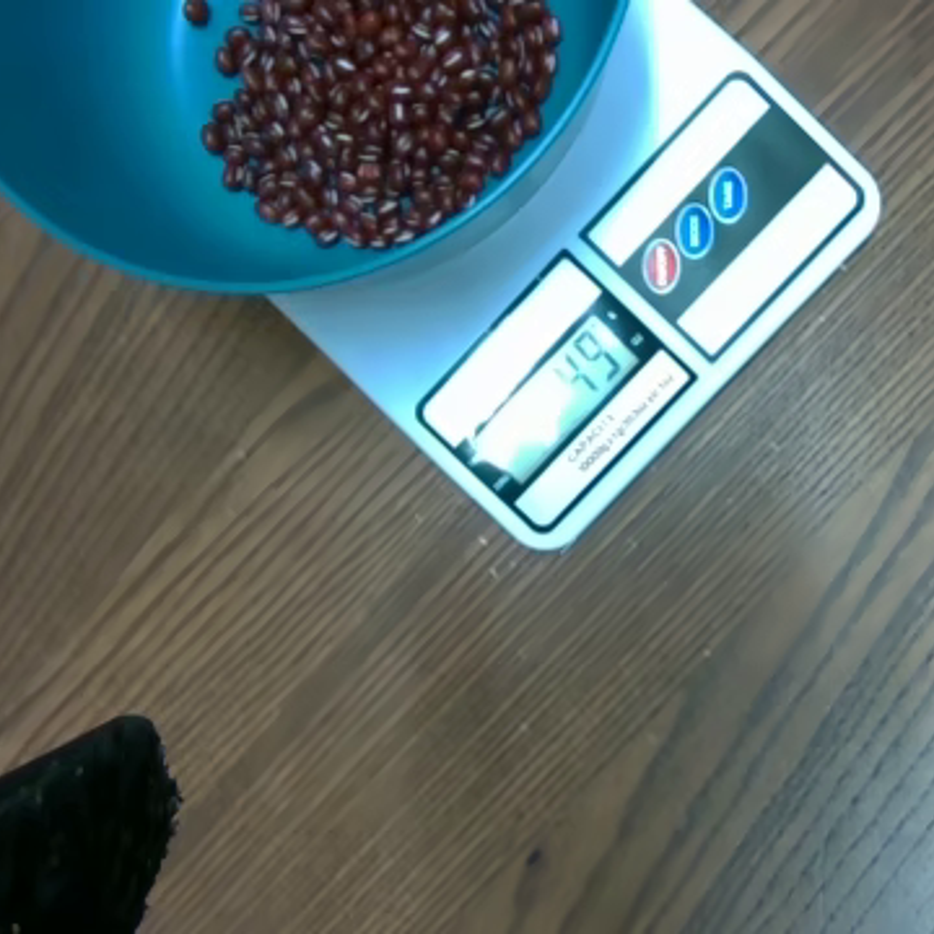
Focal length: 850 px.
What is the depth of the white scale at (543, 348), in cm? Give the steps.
Physical size ≈ 15.2 cm
Opposite edges: (407, 435), (768, 74)
Size in pixels = √((768 − 407)² + (435 − 74)²) = 511 px
Distance from the camera = focal length × physical size ÷ size in pixels = 850 × 15.2 ÷ 511 = 25.3 cm
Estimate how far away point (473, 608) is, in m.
0.27
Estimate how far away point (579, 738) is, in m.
0.27
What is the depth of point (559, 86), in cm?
23.0
